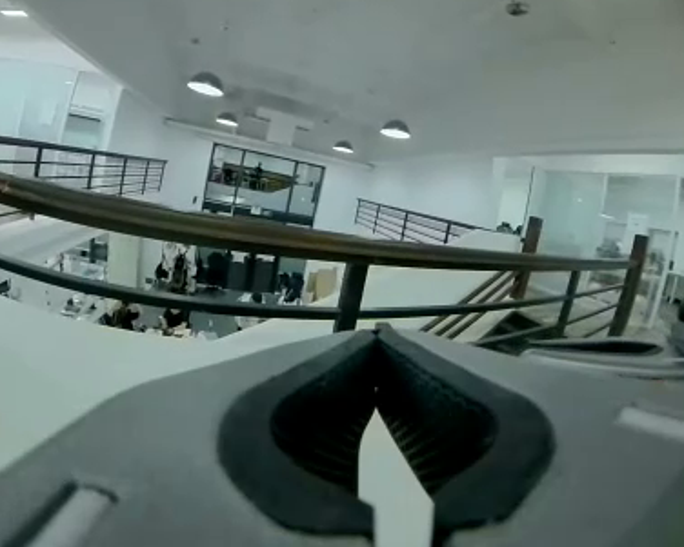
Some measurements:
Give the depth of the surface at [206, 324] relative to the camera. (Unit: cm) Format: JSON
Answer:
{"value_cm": 531}
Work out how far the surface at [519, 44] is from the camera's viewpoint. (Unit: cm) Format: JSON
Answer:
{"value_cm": 227}
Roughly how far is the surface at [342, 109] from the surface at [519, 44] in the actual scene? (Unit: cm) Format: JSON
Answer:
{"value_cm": 408}
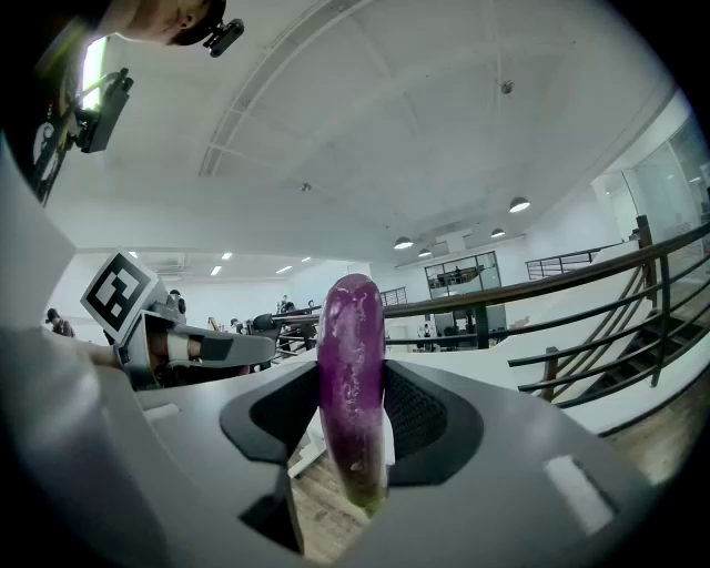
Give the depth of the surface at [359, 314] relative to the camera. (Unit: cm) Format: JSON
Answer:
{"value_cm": 10}
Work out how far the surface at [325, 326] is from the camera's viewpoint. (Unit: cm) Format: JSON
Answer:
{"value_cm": 10}
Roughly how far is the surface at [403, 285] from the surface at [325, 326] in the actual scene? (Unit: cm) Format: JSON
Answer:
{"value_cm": 729}
